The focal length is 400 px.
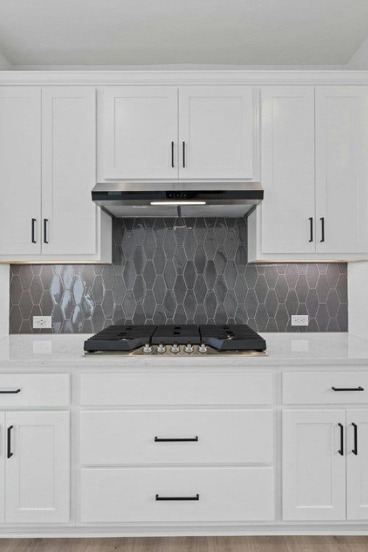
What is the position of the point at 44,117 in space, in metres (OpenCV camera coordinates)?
(-0.80, -0.91, 2.26)

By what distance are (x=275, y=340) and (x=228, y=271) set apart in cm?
54

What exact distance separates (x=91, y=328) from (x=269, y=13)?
85.2 inches

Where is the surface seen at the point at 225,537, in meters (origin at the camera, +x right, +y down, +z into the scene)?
(0.21, 1.33, 2.02)

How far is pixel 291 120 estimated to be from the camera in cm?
228

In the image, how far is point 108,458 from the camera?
6.34ft

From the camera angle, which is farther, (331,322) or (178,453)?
(331,322)

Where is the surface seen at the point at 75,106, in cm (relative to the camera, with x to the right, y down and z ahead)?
(-62, -97, 226)

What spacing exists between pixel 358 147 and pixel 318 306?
1.02 m

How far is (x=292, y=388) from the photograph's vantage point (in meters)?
1.95

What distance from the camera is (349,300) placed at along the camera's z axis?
2.65m

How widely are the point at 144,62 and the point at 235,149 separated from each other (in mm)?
992

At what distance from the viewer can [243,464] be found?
1.95 meters

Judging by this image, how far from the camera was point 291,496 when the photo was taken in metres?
1.94

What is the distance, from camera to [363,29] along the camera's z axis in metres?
2.35

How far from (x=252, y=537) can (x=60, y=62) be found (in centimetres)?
308

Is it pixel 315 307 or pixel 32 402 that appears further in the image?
pixel 315 307

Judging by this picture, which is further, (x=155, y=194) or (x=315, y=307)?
(x=315, y=307)

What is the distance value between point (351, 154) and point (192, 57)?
1.22 meters

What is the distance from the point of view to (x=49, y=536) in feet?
6.44

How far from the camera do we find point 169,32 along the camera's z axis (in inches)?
92.4
